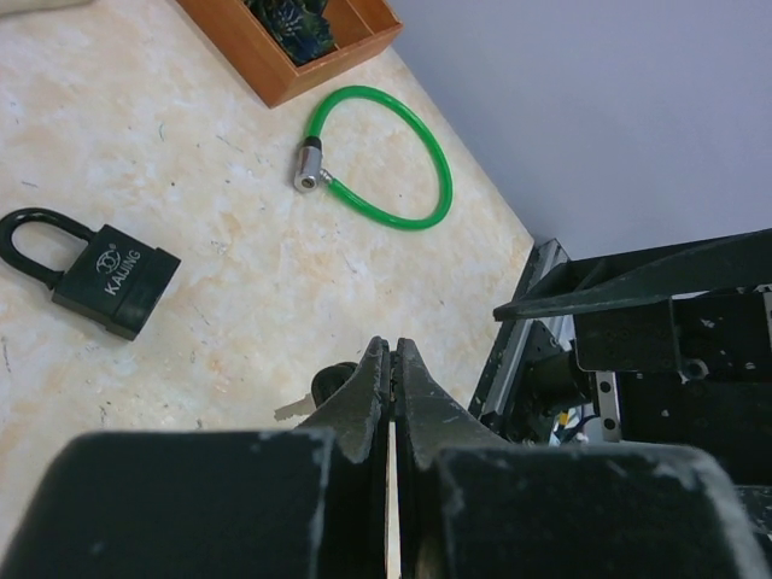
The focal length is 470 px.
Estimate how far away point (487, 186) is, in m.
0.696
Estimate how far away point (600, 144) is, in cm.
67.2
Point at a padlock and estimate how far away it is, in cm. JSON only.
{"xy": [116, 280], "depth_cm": 26.4}
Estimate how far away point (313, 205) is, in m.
0.432
